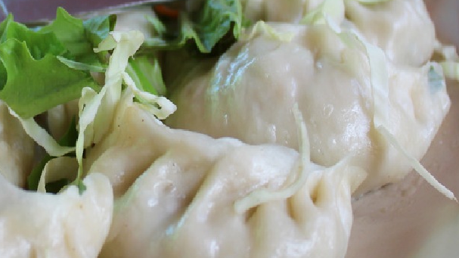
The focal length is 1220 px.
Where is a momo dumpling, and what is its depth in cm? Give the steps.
Location: (318, 96)
Opposite edges: (183, 79), (442, 119)
Span in the image = sqrt((442 - 183)^2 + (119 - 79)^2) = 262 px
Actual span: about 6.4 cm
Depth = focal length * actual span / span in the image = 1220 * 6.4 / 262 = 29.8 cm
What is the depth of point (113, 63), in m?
0.282
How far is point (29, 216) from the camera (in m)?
0.261
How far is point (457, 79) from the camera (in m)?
0.329
